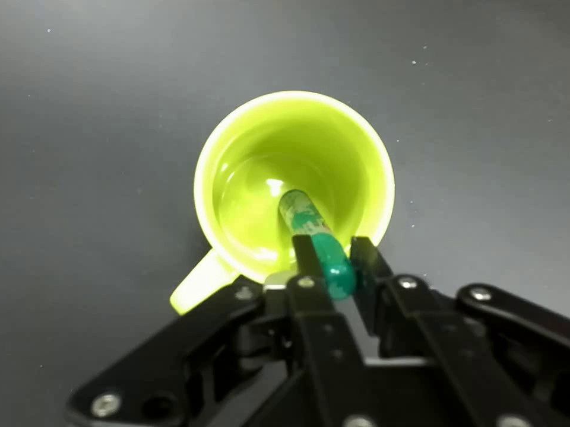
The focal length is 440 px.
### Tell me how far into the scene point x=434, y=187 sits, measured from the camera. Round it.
29 cm

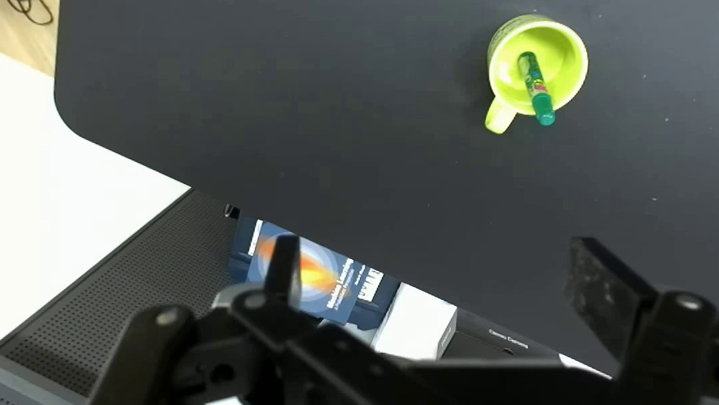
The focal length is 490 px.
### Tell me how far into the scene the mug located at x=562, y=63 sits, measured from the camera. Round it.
53 cm

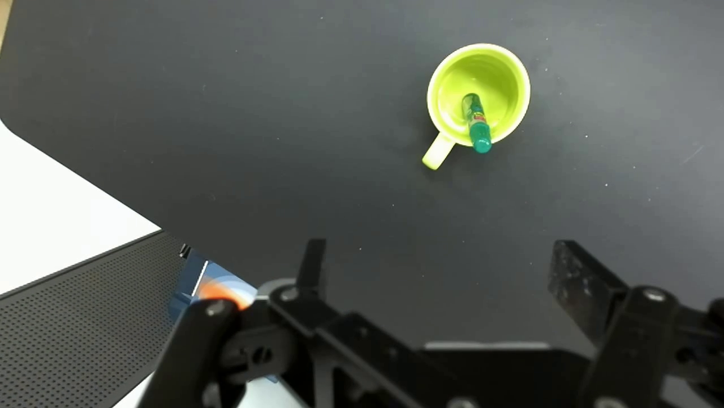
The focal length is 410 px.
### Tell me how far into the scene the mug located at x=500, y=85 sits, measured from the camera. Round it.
43 cm

